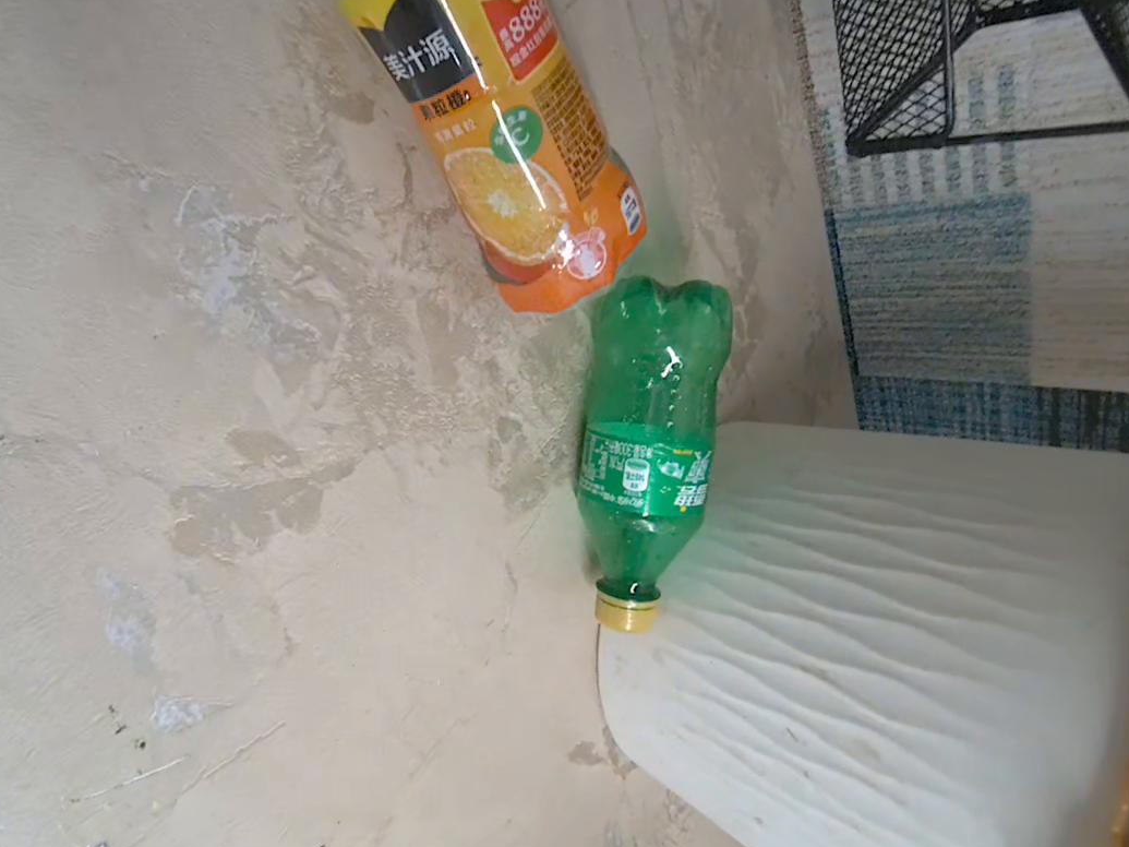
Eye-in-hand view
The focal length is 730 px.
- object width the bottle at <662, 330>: 0.059 m.
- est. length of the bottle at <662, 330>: 0.155 m.
